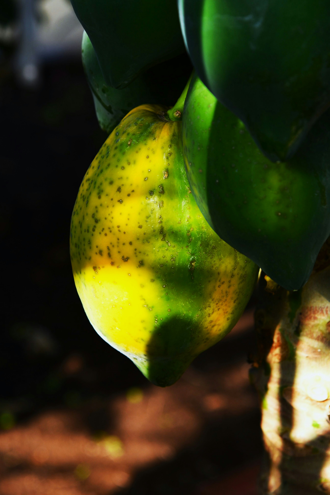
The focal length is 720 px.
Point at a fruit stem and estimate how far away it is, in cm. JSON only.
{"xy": [179, 104], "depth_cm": 46.5}
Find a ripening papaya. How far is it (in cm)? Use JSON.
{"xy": [153, 251], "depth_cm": 44.3}
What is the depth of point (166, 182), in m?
0.441
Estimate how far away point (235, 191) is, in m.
0.388
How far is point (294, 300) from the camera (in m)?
0.515
